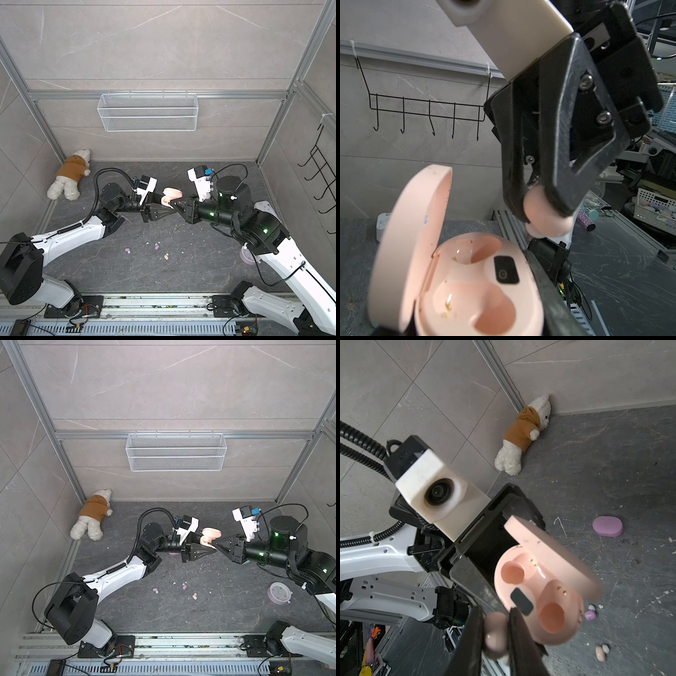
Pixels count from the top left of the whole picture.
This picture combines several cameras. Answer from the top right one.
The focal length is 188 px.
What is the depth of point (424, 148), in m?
0.643
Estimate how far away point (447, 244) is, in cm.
8.6
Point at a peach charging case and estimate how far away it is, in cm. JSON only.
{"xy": [469, 294], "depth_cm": 6.3}
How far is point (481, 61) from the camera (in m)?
0.585
